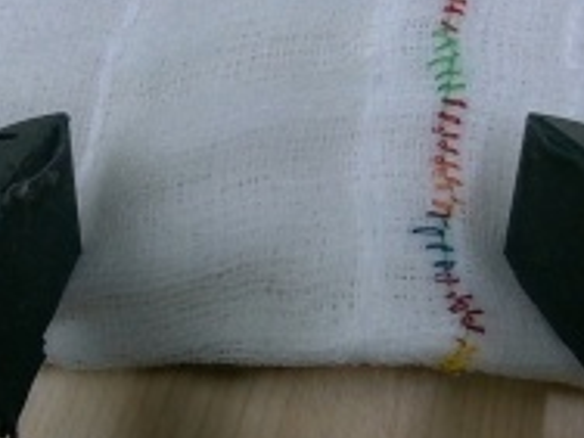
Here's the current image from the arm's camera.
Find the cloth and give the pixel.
(212,41)
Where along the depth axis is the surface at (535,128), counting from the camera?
Depth: 88 mm.
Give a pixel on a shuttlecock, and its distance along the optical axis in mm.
I'd need a view that shows the shuttlecock, and this one doesn't.
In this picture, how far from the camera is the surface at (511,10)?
Looks like 107 mm.
